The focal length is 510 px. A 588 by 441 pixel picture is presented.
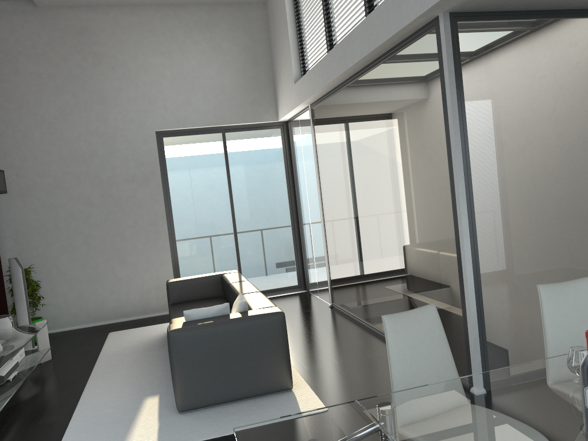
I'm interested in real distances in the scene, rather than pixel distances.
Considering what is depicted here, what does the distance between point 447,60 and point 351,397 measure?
100 inches

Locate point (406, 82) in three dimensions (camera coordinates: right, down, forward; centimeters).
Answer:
(91, -111, 411)

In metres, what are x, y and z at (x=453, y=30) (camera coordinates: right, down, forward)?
(1.11, -1.31, 3.52)

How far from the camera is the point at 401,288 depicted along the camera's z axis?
15.3ft

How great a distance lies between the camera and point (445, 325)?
13.1ft

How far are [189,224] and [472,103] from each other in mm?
5062

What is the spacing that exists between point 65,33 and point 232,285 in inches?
175

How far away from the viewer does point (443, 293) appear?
396 cm

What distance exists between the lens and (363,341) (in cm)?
519

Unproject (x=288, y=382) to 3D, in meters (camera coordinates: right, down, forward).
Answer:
(-0.04, 1.29, 4.06)

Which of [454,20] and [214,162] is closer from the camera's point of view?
[454,20]

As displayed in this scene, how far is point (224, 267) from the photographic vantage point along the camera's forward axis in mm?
7833

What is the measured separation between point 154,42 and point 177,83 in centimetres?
66

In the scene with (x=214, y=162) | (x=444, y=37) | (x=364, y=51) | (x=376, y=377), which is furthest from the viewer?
(x=214, y=162)

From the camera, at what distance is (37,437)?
376cm

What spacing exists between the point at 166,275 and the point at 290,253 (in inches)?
76.5

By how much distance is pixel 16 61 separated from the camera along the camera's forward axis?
6.95 metres

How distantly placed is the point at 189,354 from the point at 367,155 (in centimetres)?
256

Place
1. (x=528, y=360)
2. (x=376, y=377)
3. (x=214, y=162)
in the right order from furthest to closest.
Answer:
(x=214, y=162), (x=376, y=377), (x=528, y=360)

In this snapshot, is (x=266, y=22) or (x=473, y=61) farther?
(x=266, y=22)

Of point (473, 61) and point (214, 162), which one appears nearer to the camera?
point (473, 61)

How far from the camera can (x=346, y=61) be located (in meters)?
4.89

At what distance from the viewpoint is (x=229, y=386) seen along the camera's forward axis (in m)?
3.93
